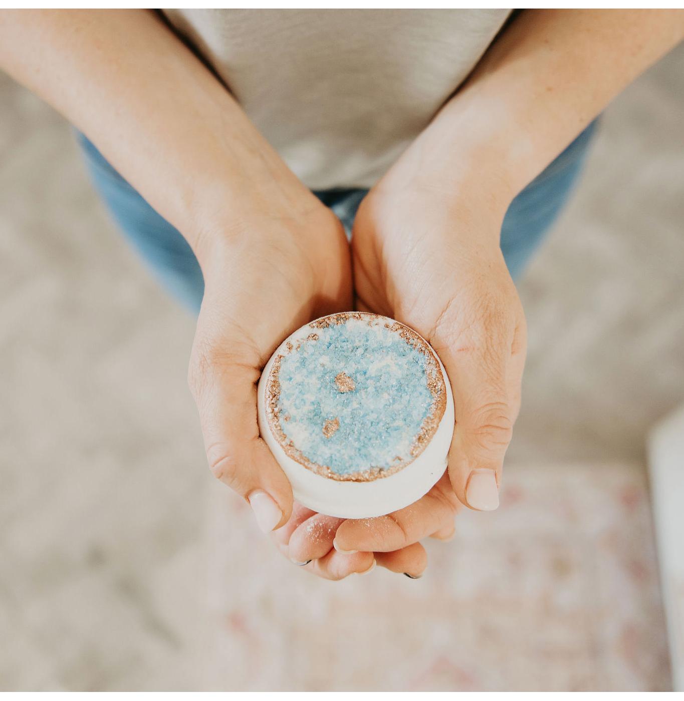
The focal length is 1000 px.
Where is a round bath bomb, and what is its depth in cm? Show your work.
Location: (357, 414)
Endpoints: (323, 317), (389, 511)
Span in pixels = √((389 - 323)² + (511 - 317)²) = 205 px
Physical span ≈ 7.0 cm
Distance from the camera = focal length × physical span / span in pixels = 1000 × 7.0 / 205 = 34.1 cm
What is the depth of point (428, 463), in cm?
34.0
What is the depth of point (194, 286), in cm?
46.0
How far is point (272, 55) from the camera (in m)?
0.371
